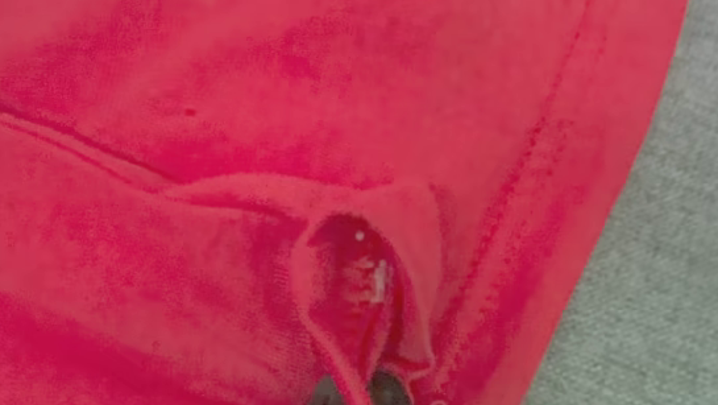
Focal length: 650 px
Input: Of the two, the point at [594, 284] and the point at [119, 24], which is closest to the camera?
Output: the point at [594, 284]
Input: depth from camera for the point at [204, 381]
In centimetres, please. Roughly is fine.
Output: about 10 centimeters
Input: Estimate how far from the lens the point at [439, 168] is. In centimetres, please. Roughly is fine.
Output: about 11 centimeters
